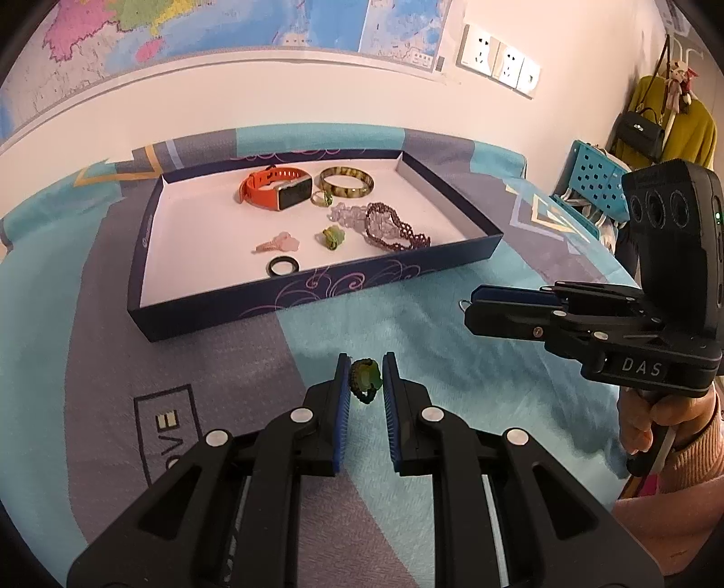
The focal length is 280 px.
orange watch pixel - (276, 188)
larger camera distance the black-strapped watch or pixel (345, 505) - not in frame
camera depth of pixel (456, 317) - 195 millimetres
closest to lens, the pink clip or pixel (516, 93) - the pink clip
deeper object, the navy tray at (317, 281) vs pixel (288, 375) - the navy tray at (317, 281)
